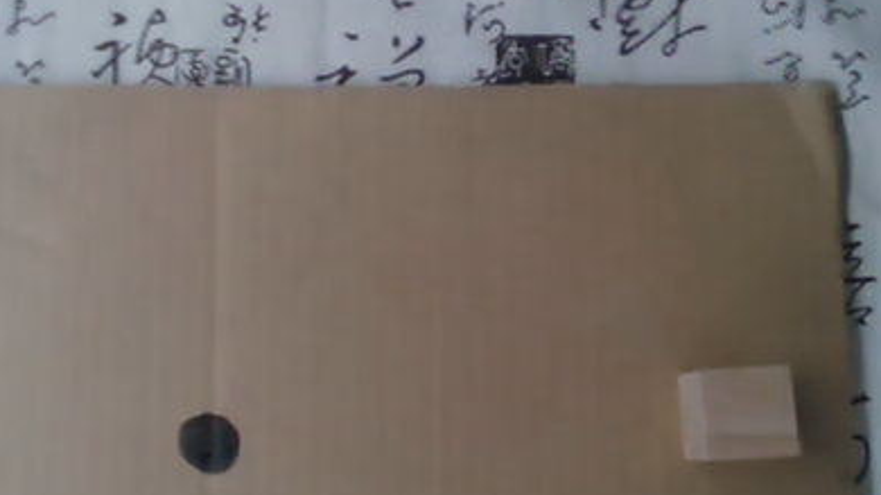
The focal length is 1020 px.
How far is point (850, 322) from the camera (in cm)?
36.9
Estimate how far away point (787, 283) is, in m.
0.36
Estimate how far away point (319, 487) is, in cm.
35.8
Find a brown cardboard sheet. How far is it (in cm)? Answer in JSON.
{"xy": [421, 276], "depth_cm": 36.7}
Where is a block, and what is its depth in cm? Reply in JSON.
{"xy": [737, 407], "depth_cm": 33.1}
